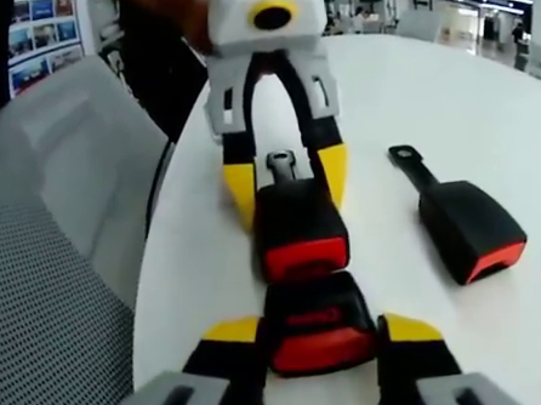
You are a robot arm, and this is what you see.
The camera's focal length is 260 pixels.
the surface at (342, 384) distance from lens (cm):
9.6
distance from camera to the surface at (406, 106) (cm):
31.6
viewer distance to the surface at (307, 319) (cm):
10.2
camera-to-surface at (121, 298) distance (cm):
18.0
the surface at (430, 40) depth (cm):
106.1
